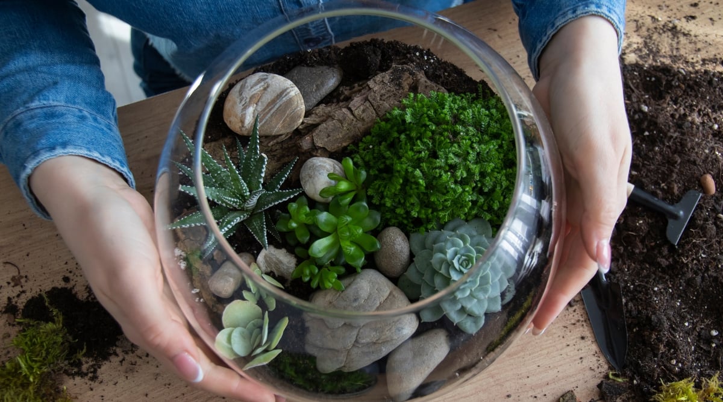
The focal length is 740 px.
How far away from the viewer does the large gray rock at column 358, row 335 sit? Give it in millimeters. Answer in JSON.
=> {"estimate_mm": 367}
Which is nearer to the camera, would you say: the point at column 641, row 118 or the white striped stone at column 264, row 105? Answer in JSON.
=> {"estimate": "white striped stone at column 264, row 105"}
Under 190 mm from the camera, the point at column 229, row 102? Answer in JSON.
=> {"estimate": false}
